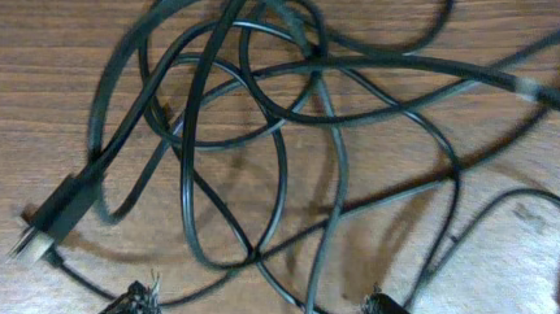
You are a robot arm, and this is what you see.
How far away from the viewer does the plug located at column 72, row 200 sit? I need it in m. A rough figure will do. 0.19 m
